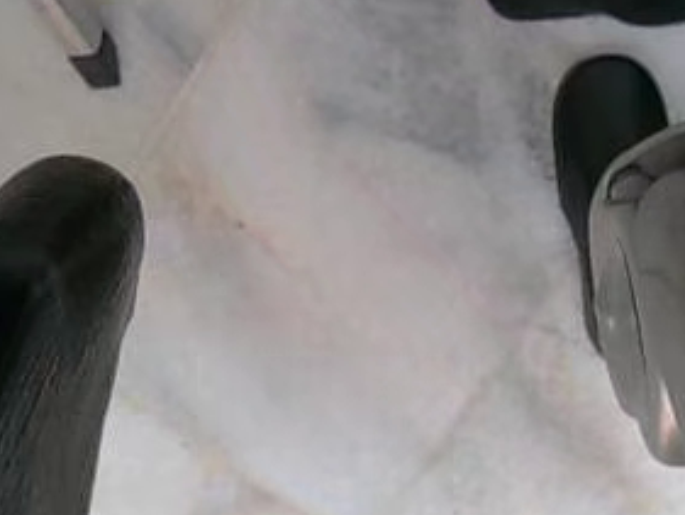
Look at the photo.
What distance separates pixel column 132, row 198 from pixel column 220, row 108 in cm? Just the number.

51.9

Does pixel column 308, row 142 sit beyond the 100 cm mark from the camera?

No

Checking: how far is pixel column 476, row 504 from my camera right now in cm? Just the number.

64.8

